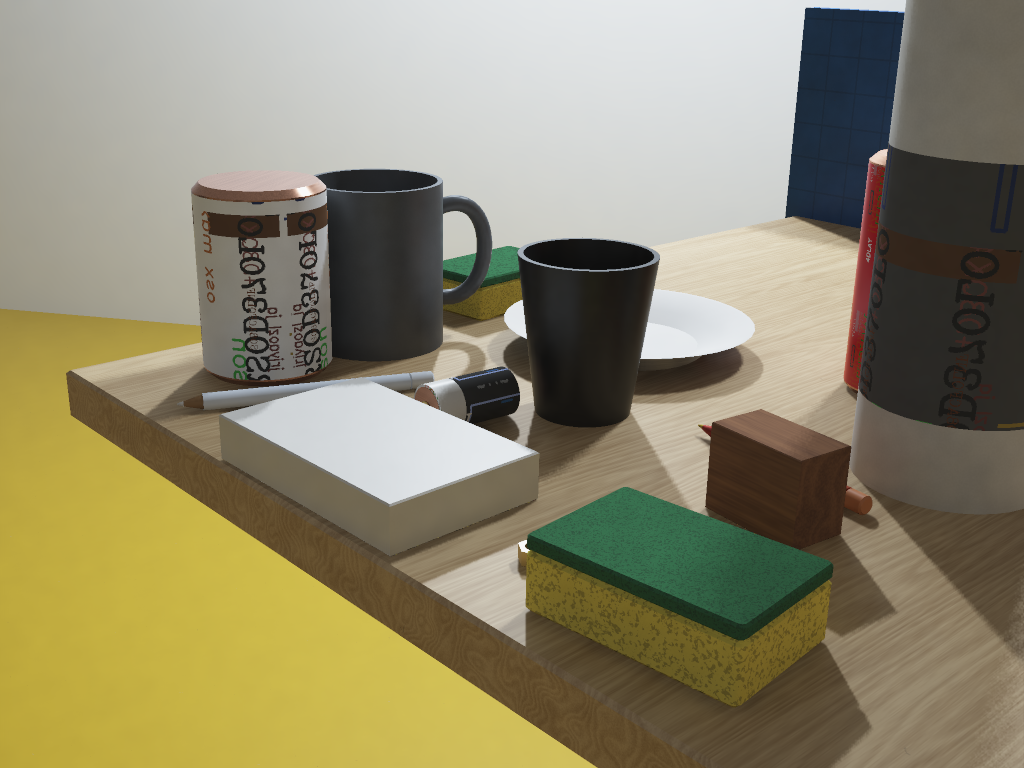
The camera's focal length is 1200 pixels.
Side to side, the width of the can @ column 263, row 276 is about 0.072 m.
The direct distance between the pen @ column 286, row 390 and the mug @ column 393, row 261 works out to 0.106 m.
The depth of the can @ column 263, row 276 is 0.647 m.
